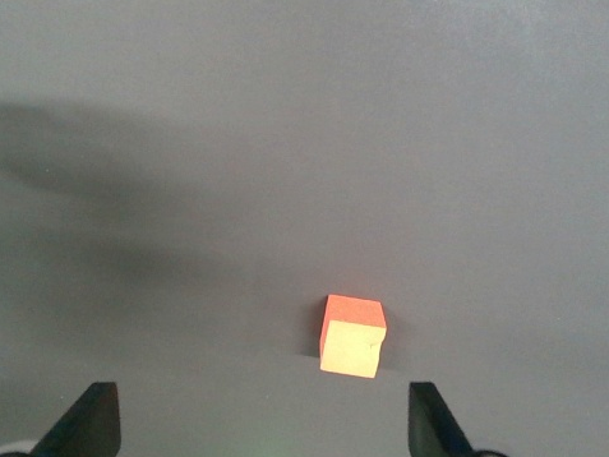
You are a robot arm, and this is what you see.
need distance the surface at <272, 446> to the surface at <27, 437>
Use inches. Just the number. 12.9
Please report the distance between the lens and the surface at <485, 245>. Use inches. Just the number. 21.7
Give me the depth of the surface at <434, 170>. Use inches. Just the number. 20.7
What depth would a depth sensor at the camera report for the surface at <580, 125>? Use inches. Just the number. 20.1
